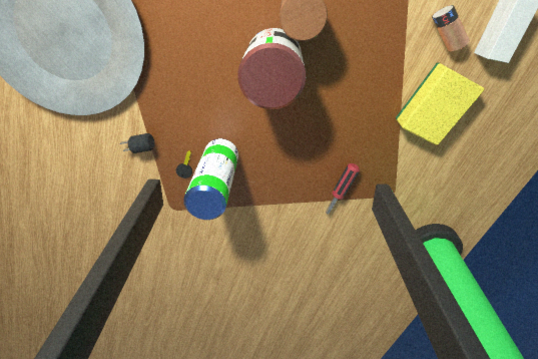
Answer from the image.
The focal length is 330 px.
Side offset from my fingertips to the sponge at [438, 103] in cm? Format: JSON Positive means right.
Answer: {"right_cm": 22.3}
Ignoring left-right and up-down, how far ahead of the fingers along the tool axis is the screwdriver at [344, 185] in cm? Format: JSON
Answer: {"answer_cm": 31.5}
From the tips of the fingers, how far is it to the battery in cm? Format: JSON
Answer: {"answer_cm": 37.4}
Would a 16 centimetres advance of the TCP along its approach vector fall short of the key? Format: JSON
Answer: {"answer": true}
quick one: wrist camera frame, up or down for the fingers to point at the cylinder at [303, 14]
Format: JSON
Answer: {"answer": "up"}
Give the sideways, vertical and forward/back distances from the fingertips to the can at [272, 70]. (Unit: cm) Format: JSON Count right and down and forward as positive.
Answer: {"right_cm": 0.2, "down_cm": -0.4, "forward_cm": 22.3}
